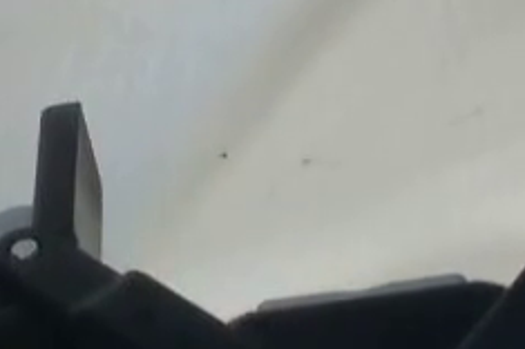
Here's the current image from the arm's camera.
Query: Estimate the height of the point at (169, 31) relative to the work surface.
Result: about 0 millimeters
